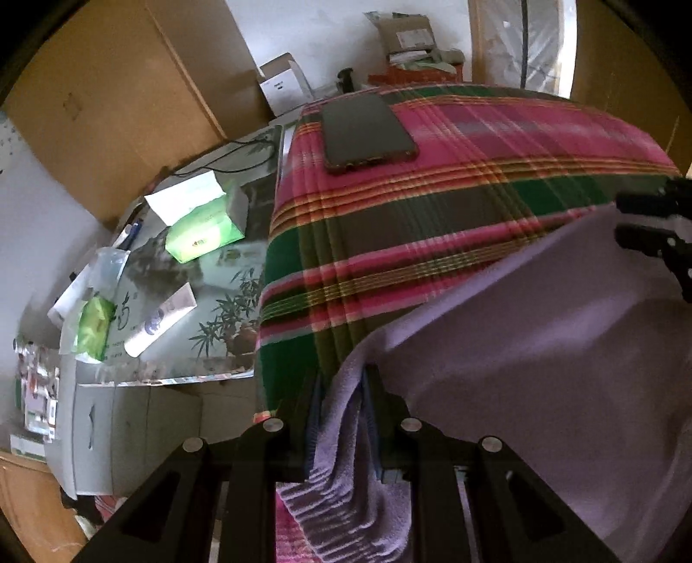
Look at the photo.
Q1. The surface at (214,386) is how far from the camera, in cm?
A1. About 89 cm

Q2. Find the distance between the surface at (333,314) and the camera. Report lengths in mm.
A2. About 145 mm

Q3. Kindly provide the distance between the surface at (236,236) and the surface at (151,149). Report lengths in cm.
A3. About 63 cm

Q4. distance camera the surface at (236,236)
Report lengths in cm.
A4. About 36 cm

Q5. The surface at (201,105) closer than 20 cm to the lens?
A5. Nope

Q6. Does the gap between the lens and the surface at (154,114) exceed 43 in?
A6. Nope

